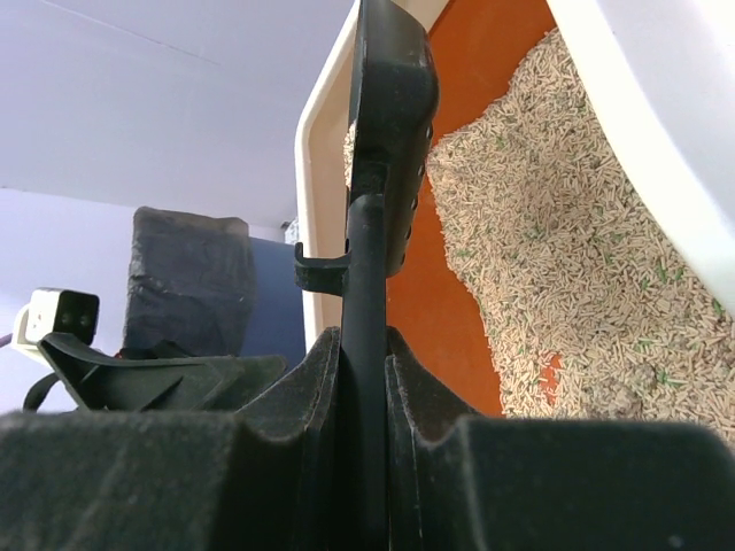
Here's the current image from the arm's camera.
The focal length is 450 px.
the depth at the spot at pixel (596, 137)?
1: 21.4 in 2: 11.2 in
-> 2
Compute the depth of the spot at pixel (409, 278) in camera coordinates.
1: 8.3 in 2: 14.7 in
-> 2
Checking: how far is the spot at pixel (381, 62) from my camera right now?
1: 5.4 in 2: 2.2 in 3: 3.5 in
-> 1
